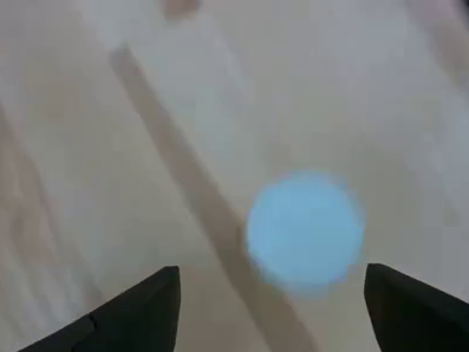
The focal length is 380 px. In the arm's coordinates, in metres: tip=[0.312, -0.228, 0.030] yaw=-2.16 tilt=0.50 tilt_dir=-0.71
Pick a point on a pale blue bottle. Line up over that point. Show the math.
Pale blue bottle: at (305, 232)
Going straight down, the gripper lands at: (273, 283)
Offset right in the image ≈ 0.004 m
Offset up in the image ≈ 0.012 m
Image right, in the arm's axes = (cos(yaw), sin(yaw)) = (cos(-2.16), sin(-2.16)) = (-0.556, -0.831)
Image up, in the arm's axes = (-sin(yaw), cos(yaw)) = (0.831, -0.556)
Move = offset right × image right + offset up × image up = 0.004 × (-0.556, -0.831) + 0.012 × (0.831, -0.556) = (0.008, -0.010) m
New position = tip + move = (0.312, -0.228) + (0.008, -0.010) = (0.320, -0.238) m
Distance to move = √(0.008² + (-0.010)²) = 0.013 m
Lined up before the move (within 0.02 m)? 0.013 < 0.02, so yes
